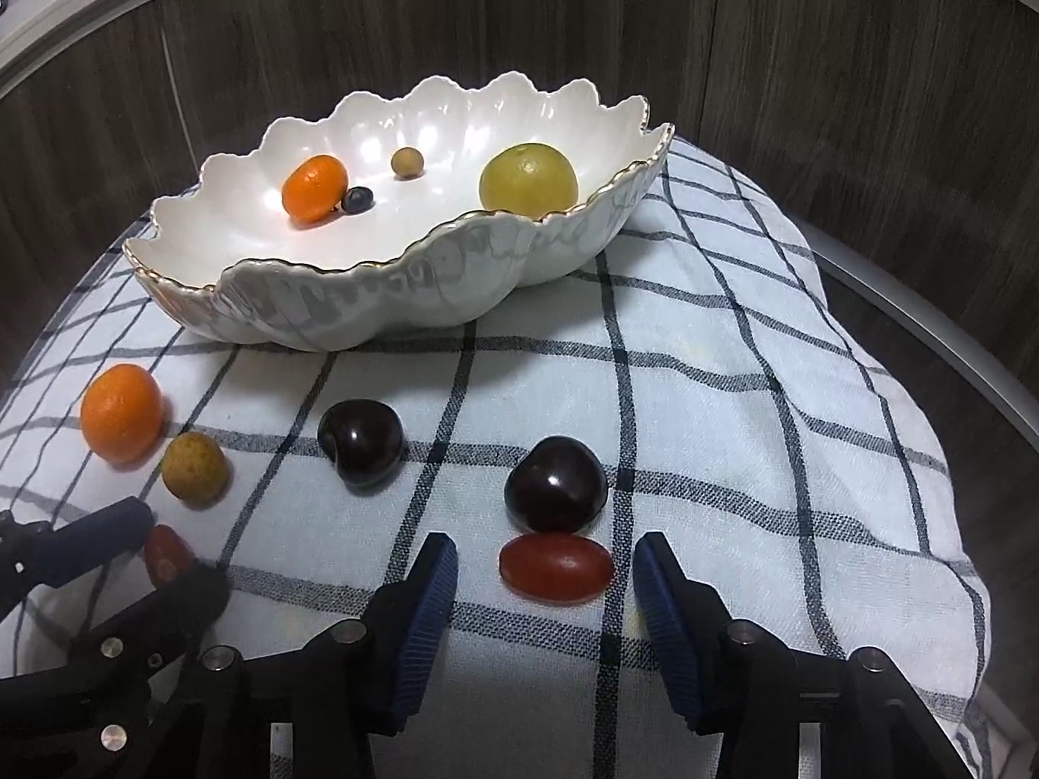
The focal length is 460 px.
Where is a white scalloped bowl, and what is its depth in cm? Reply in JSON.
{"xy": [360, 296], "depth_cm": 12.5}
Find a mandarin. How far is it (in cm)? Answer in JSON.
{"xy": [314, 188], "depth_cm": 22.9}
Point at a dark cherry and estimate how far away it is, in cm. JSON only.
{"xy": [557, 489], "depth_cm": 11.8}
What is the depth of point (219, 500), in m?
0.134
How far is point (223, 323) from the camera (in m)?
0.136
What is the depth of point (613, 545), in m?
0.126
